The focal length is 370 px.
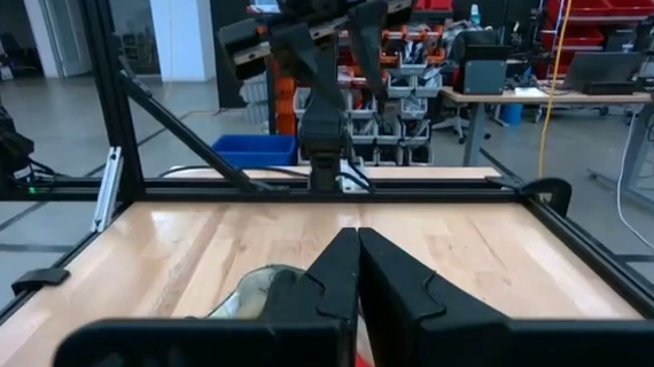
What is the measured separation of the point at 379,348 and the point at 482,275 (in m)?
0.461

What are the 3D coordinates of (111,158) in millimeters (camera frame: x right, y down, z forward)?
(-378, -43, 639)

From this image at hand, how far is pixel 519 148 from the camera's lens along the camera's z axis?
3.364 metres

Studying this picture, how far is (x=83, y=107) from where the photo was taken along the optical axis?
4.428 m

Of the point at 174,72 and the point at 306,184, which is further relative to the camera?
the point at 174,72

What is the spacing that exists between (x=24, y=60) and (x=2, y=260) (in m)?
4.639

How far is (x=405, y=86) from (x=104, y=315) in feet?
6.538

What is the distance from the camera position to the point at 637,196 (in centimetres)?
251.1

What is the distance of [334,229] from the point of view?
601 millimetres

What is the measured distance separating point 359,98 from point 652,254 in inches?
69.73

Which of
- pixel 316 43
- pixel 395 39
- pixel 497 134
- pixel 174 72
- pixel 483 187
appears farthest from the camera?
pixel 174 72

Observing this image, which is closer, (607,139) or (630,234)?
(630,234)

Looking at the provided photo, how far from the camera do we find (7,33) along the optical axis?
488.6cm

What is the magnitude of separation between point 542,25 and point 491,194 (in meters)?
3.819

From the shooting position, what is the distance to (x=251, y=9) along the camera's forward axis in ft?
7.930

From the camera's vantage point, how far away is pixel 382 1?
307 millimetres

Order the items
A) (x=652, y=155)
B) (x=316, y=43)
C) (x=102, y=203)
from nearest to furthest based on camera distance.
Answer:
(x=316, y=43)
(x=102, y=203)
(x=652, y=155)

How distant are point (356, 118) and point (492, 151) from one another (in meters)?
1.616

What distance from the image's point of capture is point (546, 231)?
599mm

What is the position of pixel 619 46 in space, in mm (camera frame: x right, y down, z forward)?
(2722, -1280, 3470)

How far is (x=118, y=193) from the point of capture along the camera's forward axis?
0.662 meters

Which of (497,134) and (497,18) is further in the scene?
(497,18)

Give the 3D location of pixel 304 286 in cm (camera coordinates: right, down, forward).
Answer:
(-0.4, 1.9, 6.9)
